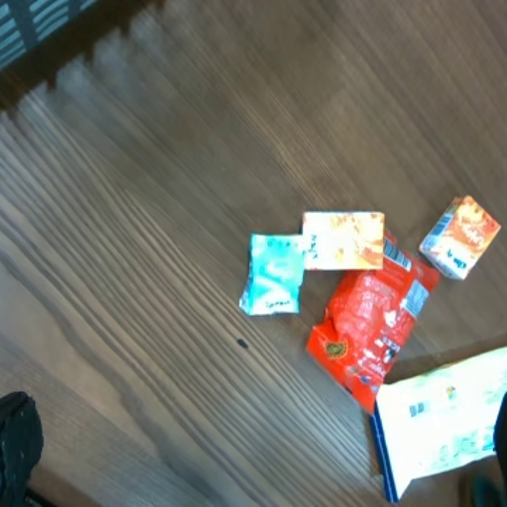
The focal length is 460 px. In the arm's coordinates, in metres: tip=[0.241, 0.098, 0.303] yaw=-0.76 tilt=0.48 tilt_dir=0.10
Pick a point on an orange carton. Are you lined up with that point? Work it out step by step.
Orange carton: pixel (457, 241)
Spot straight below the gripper: (148, 256)
Offset right in the picture: about 0.304 m
Offset up in the picture: about 0.011 m
Picture right, in the arm's axes = (cos(yaw), sin(yaw)) = (cos(-0.76), sin(-0.76)) = (0.725, -0.689)
Picture up, in the arm's axes = (-sin(yaw), cos(yaw)) = (0.689, 0.725)
Move = offset right * picture right + offset up * picture up = 0.304 * (0.725, -0.689) + 0.011 * (0.689, 0.725) = (0.228, -0.201) m
Target = tip + move = (0.241, 0.098) + (0.228, -0.201) = (0.469, -0.103) m
Length of the move = sqrt(0.228^2 + (-0.201)^2) = 0.304 m
Lined up (within 0.02 m)? 0.304 >= 0.02, so no
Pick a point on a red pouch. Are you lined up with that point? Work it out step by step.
Red pouch: pixel (359, 337)
Spot straight below the gripper: (148, 256)
Offset right in the picture: about 0.189 m
Offset up in the picture: about -0.077 m
Picture right, in the arm's axes = (cos(yaw), sin(yaw)) = (cos(-0.76), sin(-0.76)) = (0.725, -0.689)
Picture up, in the arm's axes = (-sin(yaw), cos(yaw)) = (0.689, 0.725)
Move = offset right * picture right + offset up * picture up = 0.189 * (0.725, -0.689) + (-0.077) * (0.689, 0.725) = (0.084, -0.186) m
Target = tip + move = (0.241, 0.098) + (0.084, -0.186) = (0.325, -0.088) m
Length of the move = sqrt(0.084^2 + (-0.186)^2) = 0.204 m
Lined up (within 0.02 m)? 0.204 >= 0.02, so no
